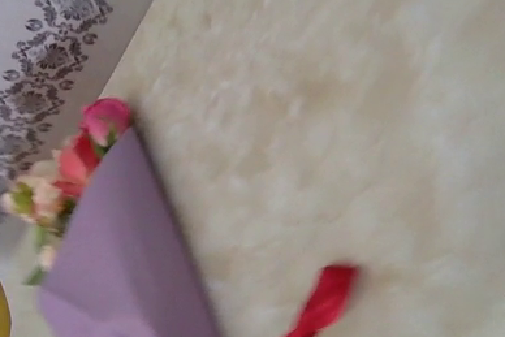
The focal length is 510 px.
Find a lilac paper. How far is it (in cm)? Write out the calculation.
Location: (122, 302)
Endpoints: (46, 320), (190, 259)
Span in the image = √((190 - 46)² + (320 - 259)²) = 156 px
Physical span ≈ 12.3 cm
Distance = focal length × physical span / span in the image = 510 × 12.3 / 156 = 40.2 cm
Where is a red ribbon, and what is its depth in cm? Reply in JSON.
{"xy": [326, 305], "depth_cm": 31.8}
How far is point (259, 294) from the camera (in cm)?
38.0
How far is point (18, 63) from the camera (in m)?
0.48
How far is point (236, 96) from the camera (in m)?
0.42
